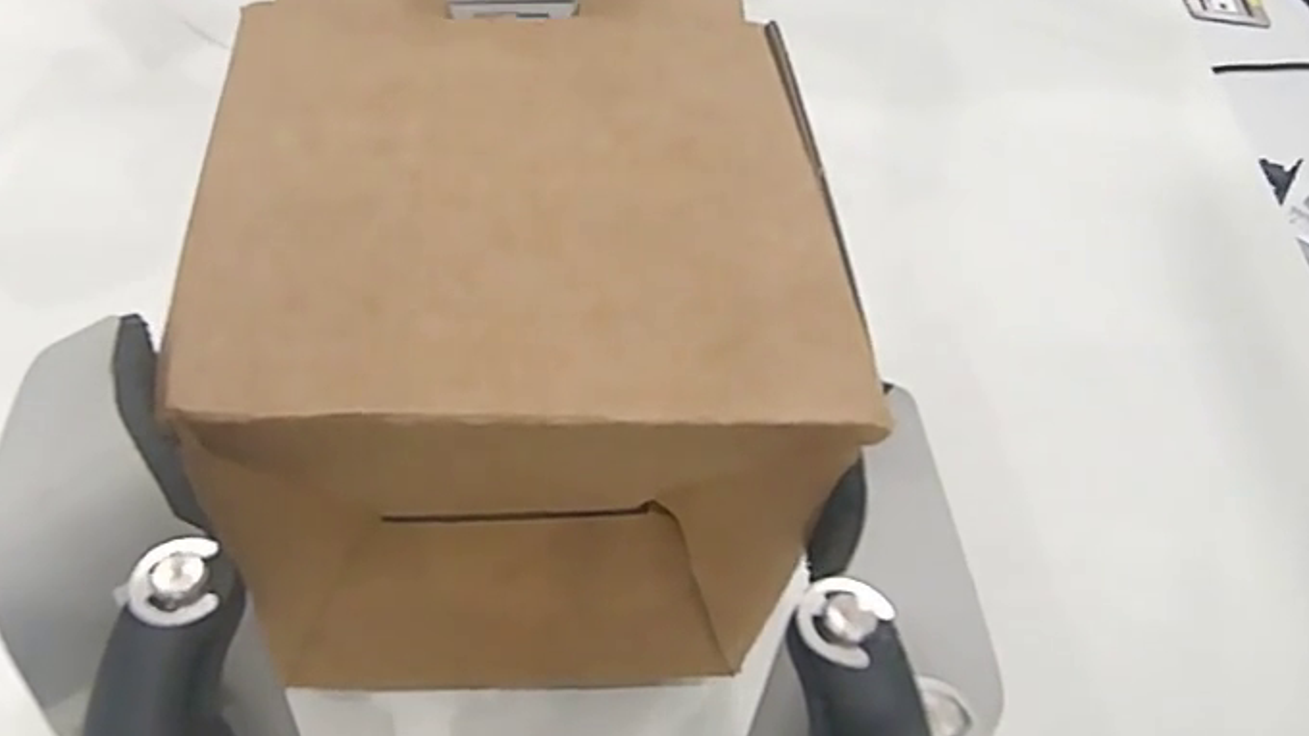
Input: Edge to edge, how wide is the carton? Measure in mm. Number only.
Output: 84
